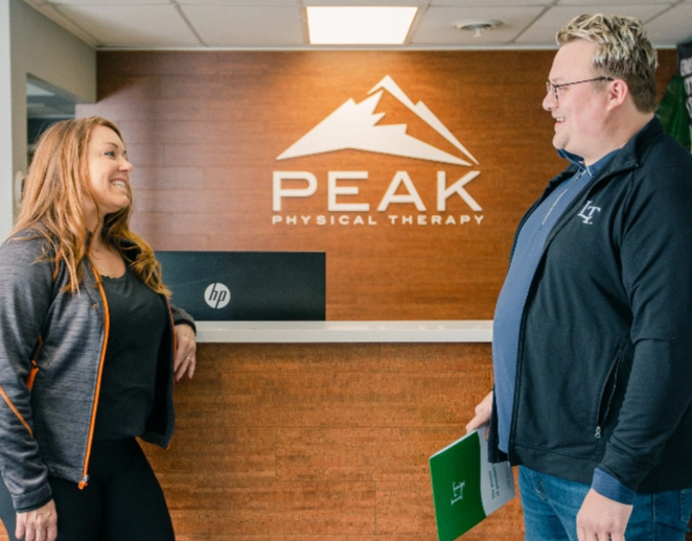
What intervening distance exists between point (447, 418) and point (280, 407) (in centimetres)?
45

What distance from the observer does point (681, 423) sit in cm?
137

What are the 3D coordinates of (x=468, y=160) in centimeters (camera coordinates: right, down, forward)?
(96, -86, 597)

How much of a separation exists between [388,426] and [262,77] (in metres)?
4.44

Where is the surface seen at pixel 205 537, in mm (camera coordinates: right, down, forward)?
(-384, 729, 2084)

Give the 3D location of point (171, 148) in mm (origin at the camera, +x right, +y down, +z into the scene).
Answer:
(-1382, -967, 6052)

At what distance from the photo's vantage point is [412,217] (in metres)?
6.01

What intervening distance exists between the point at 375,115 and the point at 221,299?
13.0ft

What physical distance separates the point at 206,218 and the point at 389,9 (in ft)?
7.29

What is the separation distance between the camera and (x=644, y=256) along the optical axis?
1272 mm

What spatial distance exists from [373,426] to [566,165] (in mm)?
3994

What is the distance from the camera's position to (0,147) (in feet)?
14.5

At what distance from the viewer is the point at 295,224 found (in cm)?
603

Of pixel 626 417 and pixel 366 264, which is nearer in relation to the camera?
pixel 626 417

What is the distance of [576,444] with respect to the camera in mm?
1388

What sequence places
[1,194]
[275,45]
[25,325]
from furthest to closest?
[275,45] > [1,194] > [25,325]

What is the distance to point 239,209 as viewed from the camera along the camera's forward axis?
19.8 feet

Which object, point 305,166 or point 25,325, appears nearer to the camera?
point 25,325

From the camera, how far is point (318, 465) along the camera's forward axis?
208 cm

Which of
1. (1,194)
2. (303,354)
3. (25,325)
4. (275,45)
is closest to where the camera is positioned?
(25,325)

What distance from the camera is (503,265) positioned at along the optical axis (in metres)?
6.02

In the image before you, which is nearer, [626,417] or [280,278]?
[626,417]

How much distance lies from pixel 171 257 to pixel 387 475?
879mm
